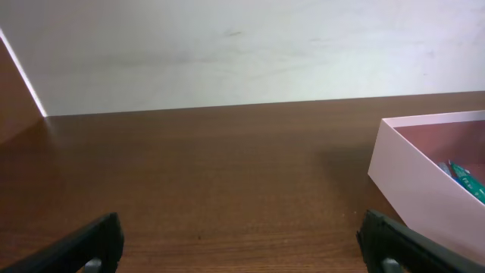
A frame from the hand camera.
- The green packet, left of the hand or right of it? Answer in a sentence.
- Compared with the jaws, the green packet is off to the right.
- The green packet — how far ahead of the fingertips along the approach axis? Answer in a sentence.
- Looking down the gripper's axis, the fingertips are behind the green packet by 7.5 inches.
